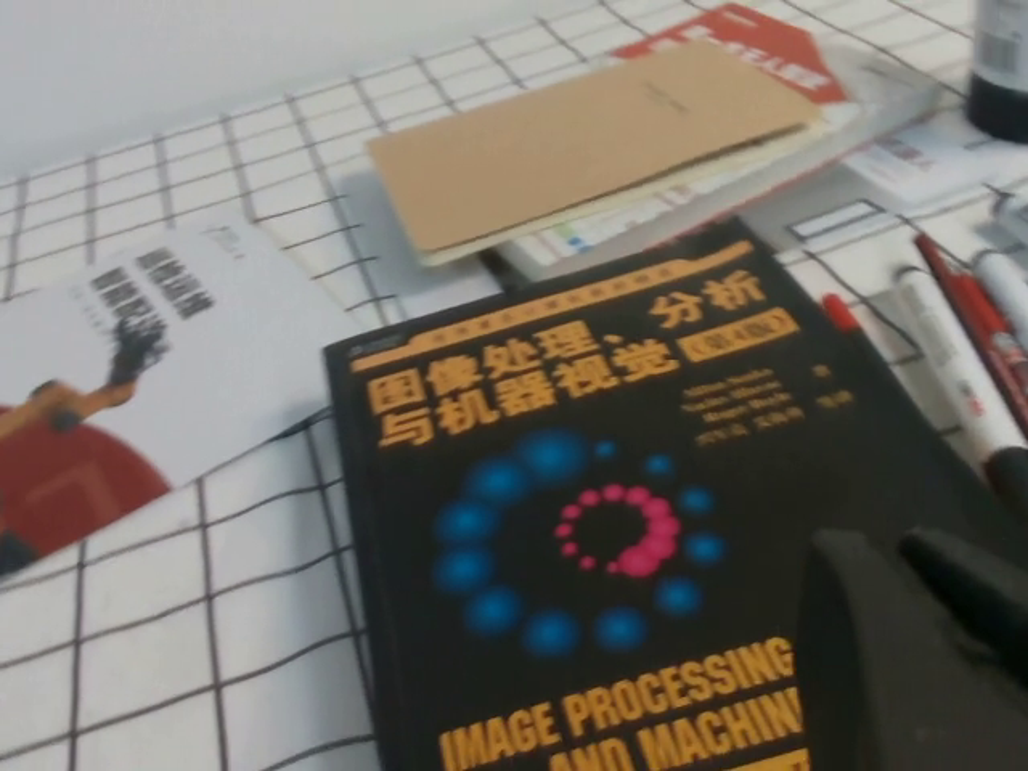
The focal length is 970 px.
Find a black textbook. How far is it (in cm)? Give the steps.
Position in the image: (598, 461)
Opposite edges: (368, 619), (939, 439)
Size in pixels = √((939 - 368)² + (619 - 439)²) = 599 px
Real size ≈ 18.3 cm
Distance from the camera = focal length · real size / size in pixels = 970 · 18.3 / 599 = 29.6 cm
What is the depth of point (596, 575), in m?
0.285
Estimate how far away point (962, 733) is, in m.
0.069
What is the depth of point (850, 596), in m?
0.094
